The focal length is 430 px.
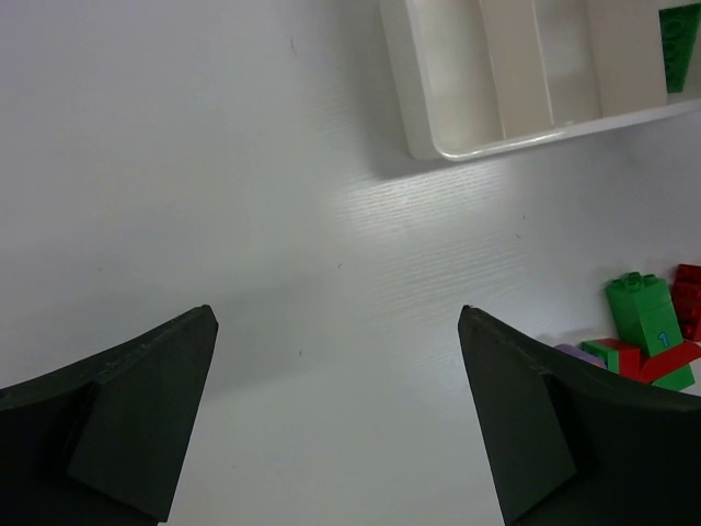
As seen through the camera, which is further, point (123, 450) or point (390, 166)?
point (390, 166)

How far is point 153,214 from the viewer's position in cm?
30.8

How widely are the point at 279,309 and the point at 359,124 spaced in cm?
15.3

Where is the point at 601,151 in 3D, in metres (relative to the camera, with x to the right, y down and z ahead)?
(0.206, -0.093, 0.354)

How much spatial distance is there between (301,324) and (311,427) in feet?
0.278

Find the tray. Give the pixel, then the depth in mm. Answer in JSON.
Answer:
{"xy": [516, 141], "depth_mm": 244}

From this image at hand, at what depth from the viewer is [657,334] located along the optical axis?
0.345 m

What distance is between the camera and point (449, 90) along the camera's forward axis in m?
0.328

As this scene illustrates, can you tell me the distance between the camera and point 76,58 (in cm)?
29.0

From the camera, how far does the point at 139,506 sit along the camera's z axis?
9.8 centimetres

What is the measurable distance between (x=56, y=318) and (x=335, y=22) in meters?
0.295

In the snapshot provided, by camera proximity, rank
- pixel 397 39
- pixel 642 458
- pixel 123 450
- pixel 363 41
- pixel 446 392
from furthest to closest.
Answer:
pixel 446 392 → pixel 363 41 → pixel 397 39 → pixel 123 450 → pixel 642 458

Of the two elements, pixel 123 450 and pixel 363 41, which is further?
pixel 363 41

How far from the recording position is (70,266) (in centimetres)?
30.4

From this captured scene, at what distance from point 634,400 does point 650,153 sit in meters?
0.379

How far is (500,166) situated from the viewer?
34.3 centimetres

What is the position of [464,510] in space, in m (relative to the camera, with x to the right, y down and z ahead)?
(0.096, 0.214, 0.370)

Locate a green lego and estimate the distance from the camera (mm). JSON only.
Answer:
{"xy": [644, 312], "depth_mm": 342}

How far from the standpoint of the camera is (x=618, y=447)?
0.202ft
